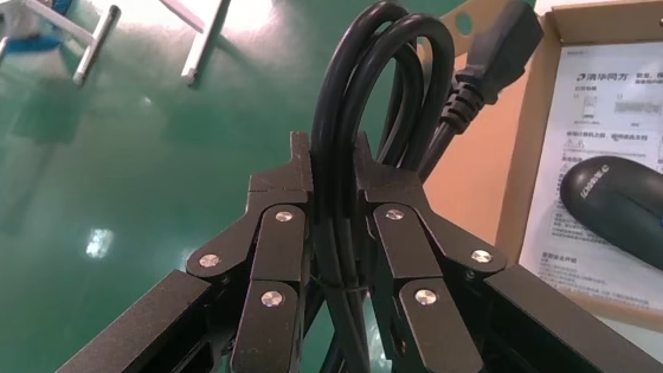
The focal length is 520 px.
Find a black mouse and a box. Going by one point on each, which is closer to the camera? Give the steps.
Black mouse: pixel (635, 207), depth ~ 35.4 cm
Box: pixel (495, 201), depth ~ 42.0 cm
Compare the depths: 35.4 < 42.0
Answer: black mouse
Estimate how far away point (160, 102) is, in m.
2.098
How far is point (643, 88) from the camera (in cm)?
41.4
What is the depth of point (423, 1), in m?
1.570
